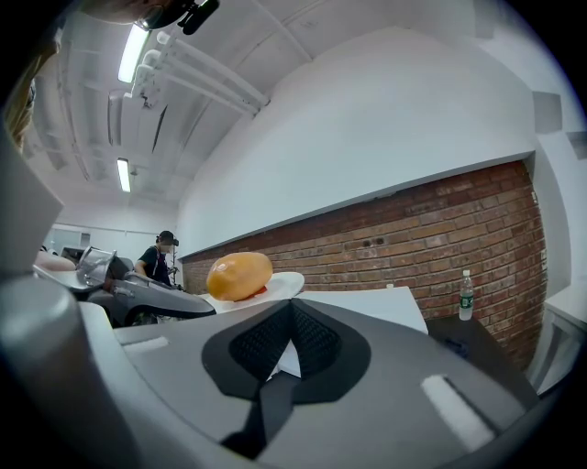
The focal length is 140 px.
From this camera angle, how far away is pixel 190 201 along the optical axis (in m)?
2.583

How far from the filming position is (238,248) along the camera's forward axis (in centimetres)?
146.9

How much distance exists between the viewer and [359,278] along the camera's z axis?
2.343 feet

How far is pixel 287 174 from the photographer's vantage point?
35.81 inches

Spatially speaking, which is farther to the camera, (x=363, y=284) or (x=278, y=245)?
(x=278, y=245)

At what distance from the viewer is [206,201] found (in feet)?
6.094

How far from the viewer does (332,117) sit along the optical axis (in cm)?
72.1

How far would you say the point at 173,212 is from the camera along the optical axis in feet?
11.698

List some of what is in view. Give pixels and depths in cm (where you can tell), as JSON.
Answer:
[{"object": "plate", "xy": [282, 285]}, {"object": "food", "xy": [239, 276], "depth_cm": 16.8}]

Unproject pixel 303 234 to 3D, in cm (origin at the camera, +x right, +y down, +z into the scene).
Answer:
(7.1, 1.2, 96.7)

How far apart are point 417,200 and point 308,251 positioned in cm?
71.4

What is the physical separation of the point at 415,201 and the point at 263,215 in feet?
3.156

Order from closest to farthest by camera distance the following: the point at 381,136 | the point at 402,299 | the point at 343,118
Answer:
the point at 402,299 < the point at 381,136 < the point at 343,118

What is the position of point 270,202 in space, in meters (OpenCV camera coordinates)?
(-0.167, -0.216, 0.991)

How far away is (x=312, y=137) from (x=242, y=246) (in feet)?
3.898

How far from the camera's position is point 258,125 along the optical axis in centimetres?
121.9

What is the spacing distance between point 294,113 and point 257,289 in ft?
4.226

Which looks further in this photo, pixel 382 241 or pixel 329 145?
pixel 329 145
